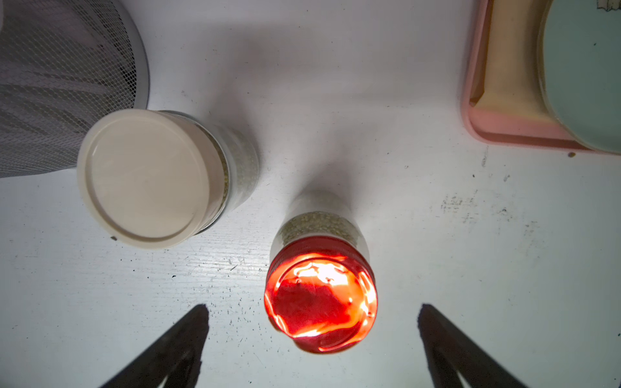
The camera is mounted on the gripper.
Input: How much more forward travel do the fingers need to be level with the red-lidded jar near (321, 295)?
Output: About 1.7 cm along the axis.
